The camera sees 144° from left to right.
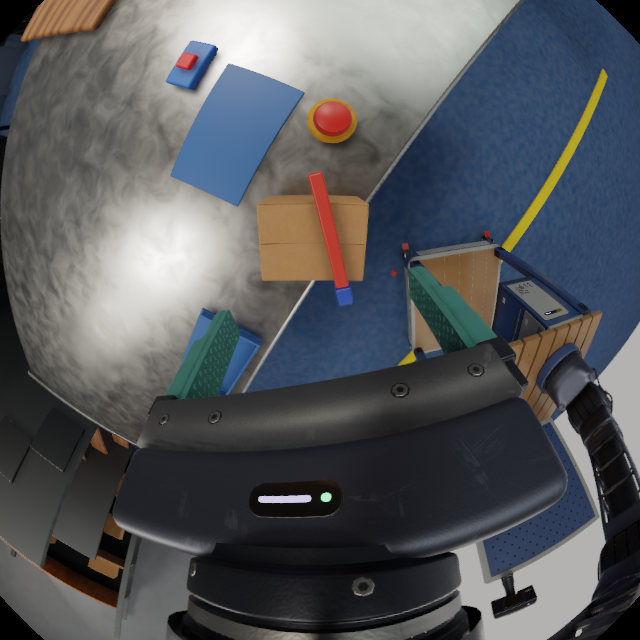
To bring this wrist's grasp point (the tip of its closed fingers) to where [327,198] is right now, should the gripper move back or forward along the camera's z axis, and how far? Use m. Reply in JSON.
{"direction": "forward", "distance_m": 0.097}

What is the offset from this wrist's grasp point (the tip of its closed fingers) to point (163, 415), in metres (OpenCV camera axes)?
(-0.050, 0.042, -0.085)

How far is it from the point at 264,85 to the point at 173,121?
0.150 metres

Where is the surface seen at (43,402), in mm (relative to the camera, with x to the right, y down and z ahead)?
(-1846, 551, 901)

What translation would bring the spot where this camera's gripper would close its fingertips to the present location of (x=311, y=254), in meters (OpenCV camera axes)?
(-0.010, -0.068, 0.148)

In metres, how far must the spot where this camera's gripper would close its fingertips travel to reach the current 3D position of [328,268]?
0.167

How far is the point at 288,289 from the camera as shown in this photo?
0.428 metres

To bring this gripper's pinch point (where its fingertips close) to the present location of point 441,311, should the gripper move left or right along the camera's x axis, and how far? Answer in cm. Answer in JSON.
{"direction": "right", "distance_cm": 5.2}

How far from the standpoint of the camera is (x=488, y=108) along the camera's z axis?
0.777m

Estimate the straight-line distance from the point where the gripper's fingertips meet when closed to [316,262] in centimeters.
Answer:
16.5

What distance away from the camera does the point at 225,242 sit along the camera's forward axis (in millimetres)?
379

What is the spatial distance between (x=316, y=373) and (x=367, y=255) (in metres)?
0.877

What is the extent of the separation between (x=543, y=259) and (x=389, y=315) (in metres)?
1.205

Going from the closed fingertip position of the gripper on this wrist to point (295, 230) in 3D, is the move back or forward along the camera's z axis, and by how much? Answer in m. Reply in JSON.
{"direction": "forward", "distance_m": 0.131}

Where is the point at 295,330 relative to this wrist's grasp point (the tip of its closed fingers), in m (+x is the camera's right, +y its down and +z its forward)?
(-0.146, 0.074, 1.368)

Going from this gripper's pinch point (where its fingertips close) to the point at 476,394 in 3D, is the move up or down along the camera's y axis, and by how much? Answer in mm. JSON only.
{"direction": "down", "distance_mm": 28}

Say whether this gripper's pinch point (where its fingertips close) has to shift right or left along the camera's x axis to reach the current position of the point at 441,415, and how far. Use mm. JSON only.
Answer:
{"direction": "right", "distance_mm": 27}

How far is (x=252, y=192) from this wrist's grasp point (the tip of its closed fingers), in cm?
27.6

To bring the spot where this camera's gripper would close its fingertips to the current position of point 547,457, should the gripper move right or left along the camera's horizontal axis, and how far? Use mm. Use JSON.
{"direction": "right", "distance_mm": 45}

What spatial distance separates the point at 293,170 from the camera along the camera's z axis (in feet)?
1.054
